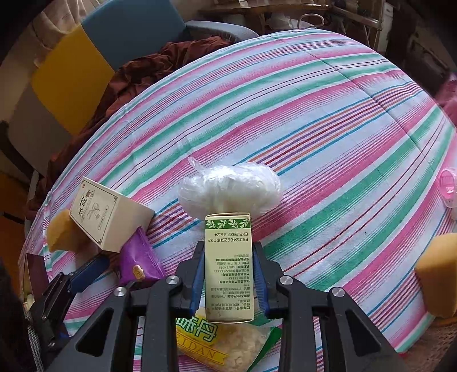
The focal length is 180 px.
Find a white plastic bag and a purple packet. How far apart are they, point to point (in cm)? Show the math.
White plastic bag: at (250, 187), depth ≈ 11.4 cm
Purple packet: at (138, 262), depth ≈ 12.4 cm
Offset across the image ≈ 10.5 cm
Depth offset = 12.4 - 11.4 = 1.0 cm
Straight-line distance = √(offset across the image² + depth offset²) = √(10.5² + 1.0²) = 10.5 cm
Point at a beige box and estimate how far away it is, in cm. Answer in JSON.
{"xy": [110, 217], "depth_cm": 12.2}
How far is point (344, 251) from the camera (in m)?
0.112
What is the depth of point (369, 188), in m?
0.120
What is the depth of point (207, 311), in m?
0.093
